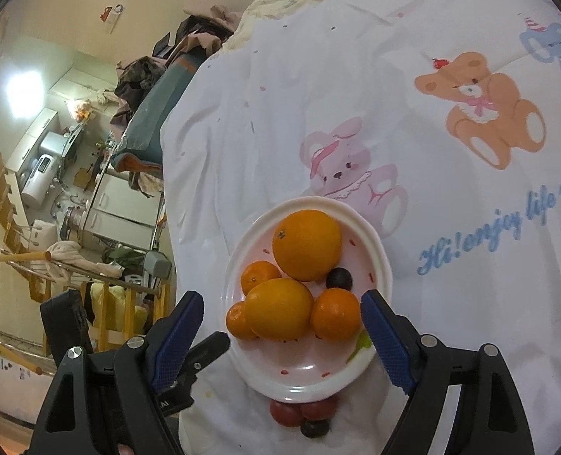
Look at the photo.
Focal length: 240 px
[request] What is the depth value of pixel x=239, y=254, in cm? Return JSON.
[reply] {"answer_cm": 28.1}
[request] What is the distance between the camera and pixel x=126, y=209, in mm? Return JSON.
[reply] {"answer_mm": 2157}
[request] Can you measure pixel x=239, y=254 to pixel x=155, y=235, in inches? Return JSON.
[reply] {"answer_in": 92.6}
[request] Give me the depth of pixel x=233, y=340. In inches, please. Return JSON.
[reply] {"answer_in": 9.6}
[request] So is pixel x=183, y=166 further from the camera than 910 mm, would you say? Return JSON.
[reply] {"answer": false}
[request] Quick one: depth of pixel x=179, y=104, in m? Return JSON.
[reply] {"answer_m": 0.511}
